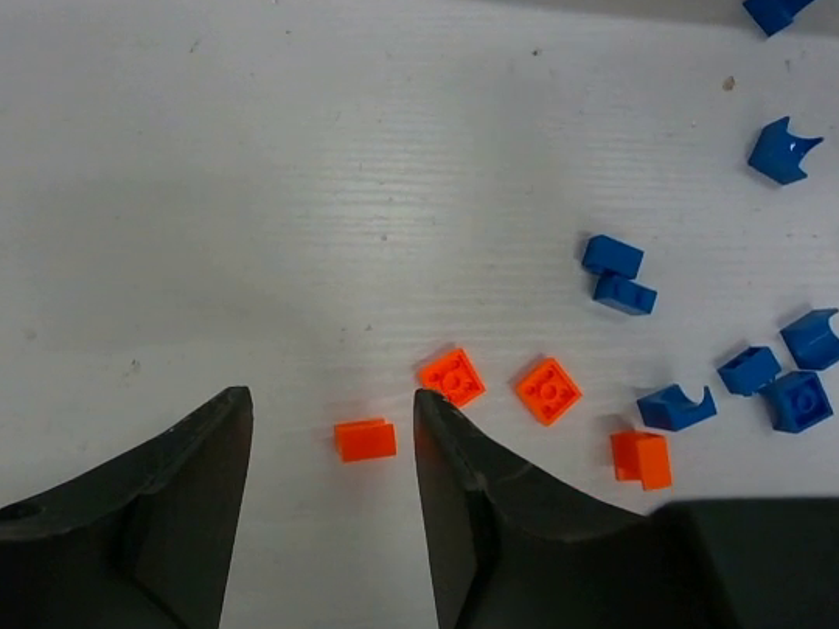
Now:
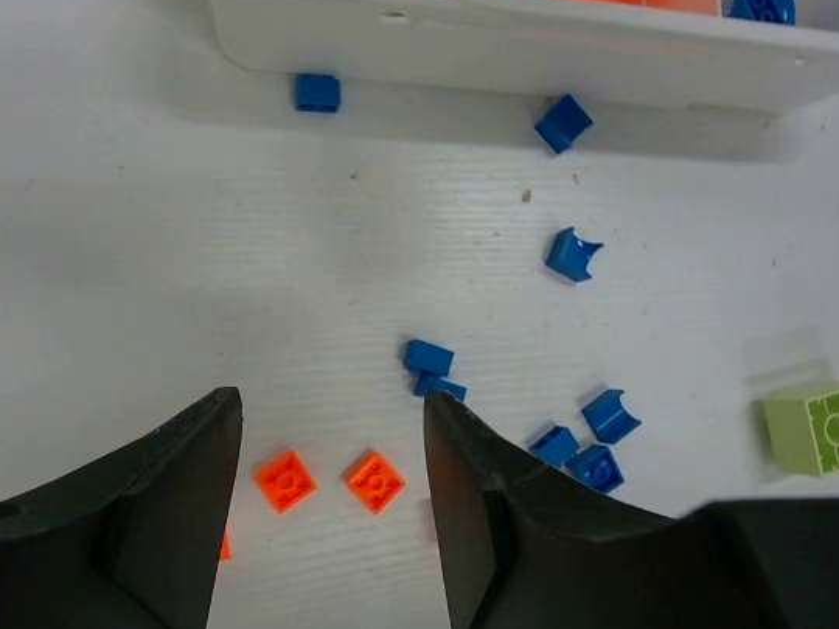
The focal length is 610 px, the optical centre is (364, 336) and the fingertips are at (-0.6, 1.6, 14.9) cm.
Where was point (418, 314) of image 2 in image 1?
[601, 211]
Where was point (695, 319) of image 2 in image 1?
out of view
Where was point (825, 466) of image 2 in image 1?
out of view
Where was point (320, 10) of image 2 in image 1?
out of view
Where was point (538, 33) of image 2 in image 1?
out of view
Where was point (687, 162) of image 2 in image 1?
out of view
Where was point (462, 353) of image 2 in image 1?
[649, 256]
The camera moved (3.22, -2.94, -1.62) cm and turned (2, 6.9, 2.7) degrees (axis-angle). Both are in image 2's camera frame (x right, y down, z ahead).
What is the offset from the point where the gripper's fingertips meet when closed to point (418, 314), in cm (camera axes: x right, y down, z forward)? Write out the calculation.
Match in image 1: (601, 211)
Lens distortion: small
Corrected for the turn = (601, 211) rotated by (-2, -6.9, -2.7) degrees = (513, 228)
Parallax in x = 513 - 418 = 95 px
Pixels from centre = 513 - 364 = 149 px
Depth = (focal length × move right - pixels from centre × move ahead) / parallax = (610 × 3.22 - 149 × (-1.62)) / 95 = (1964.2 - (-241.38)) / 95 = 2205.58 / 95 = 23.2 cm
Right of the camera = (x - centre x) × depth / focal length = (418 - 364) × 23.2 / 610 = 2.1 cm
Down from the camera = (y - centre y) × depth / focal length = (314 - 336) × 23.2 / 610 = -0.8 cm
Offset = (right, down, depth) - fingertips = (2.1, -0.8, 23.2) - (-0.6, 1.6, 14.9) = (2.7, -2.4, 8.3) cm
Is that point where the fingertips would close? no
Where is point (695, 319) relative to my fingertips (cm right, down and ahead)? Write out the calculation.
Match in image 1: out of view, so can't triangulate
Depth ≈ 25.7 cm
Right of the camera ≈ 14.1 cm
Down from the camera ≈ -0.7 cm
Offset = (right, down, depth) - fingertips = (14.1, -0.7, 25.7) - (-0.6, 1.6, 14.9) = (14.7, -2.3, 10.8) cm
Is that point where the fingertips would close? no
